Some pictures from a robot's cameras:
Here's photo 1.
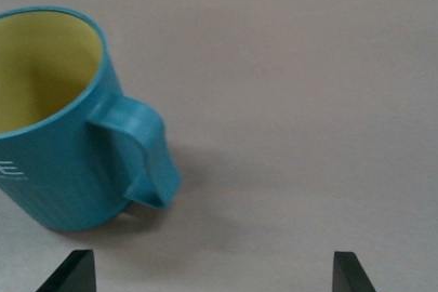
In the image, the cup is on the left.
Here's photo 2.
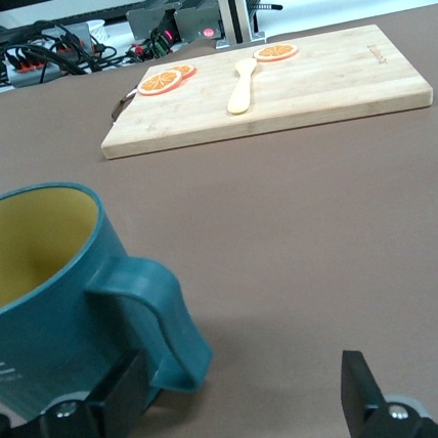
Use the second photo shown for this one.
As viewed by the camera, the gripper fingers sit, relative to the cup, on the right.
